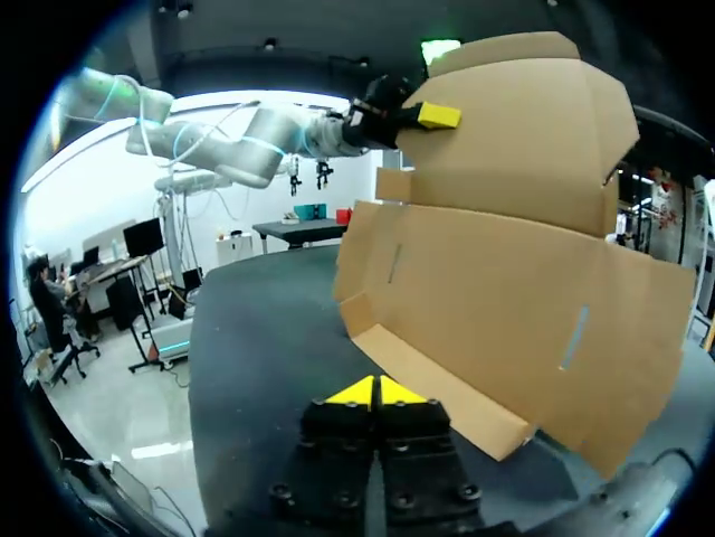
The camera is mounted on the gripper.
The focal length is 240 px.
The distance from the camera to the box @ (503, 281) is 155 millimeters.
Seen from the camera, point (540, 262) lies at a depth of 132 millimeters.
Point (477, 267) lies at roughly 173 millimeters from the camera.
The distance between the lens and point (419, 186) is 233 millimeters.
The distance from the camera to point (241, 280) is 452 millimeters.
